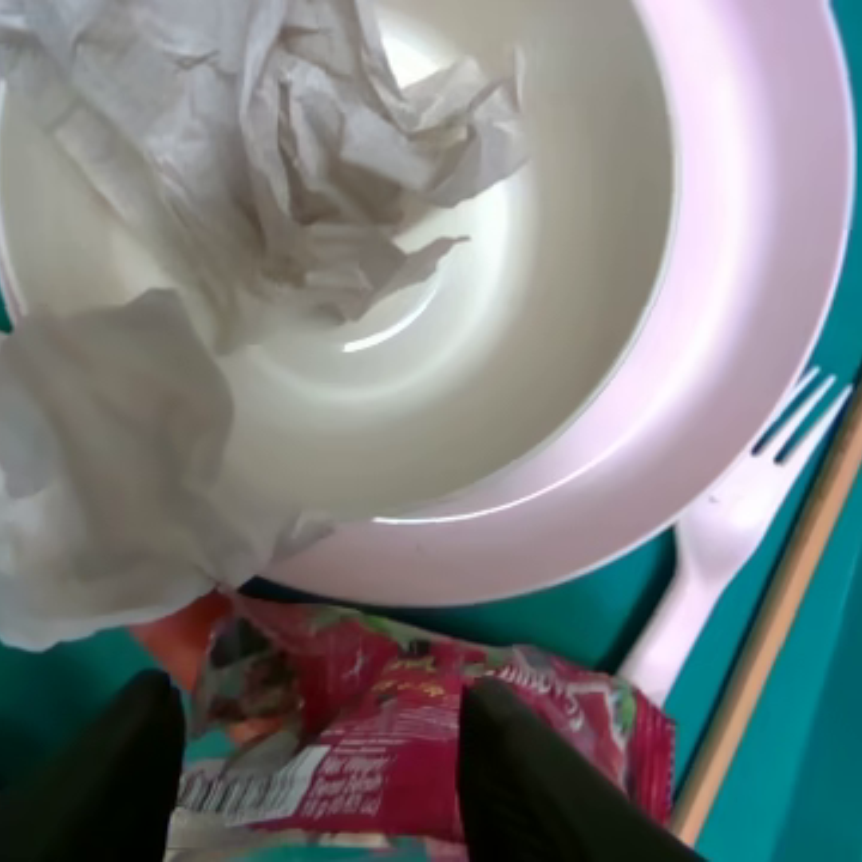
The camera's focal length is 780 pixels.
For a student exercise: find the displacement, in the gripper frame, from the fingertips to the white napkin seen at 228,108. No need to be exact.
14 millimetres to the left, then 64 millimetres up, then 62 millimetres forward
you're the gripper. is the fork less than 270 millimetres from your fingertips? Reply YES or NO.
YES
